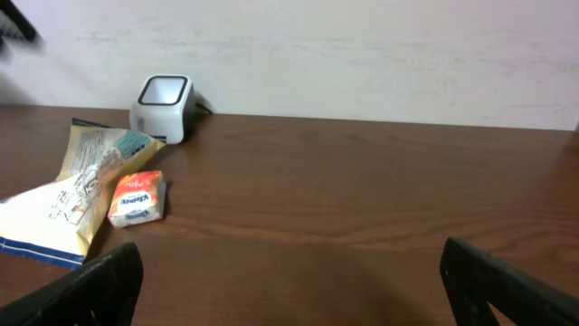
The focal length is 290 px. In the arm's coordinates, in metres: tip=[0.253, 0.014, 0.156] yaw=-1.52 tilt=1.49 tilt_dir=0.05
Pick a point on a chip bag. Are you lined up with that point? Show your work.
Chip bag: at (52, 215)
Where the gripper would land, going straight down: below the picture
Offset right in the picture ~ -0.227 m
Offset up in the picture ~ 0.152 m
Picture right, in the arm's axes = (cos(yaw), sin(yaw)) = (cos(-1.52), sin(-1.52)) = (0.051, -0.999)
Picture up, in the arm's axes = (-sin(yaw), cos(yaw)) = (0.999, 0.051)
Move = offset right * picture right + offset up * picture up = -0.227 * (0.051, -0.999) + 0.152 * (0.999, 0.051) = (0.140, 0.235) m
Target = tip + move = (0.253, 0.014) + (0.140, 0.235) = (0.393, 0.249) m
Distance to move = sqrt(0.140**2 + 0.235**2) = 0.274 m
Lined up (within 0.02 m)? 0.274 >= 0.02, so no
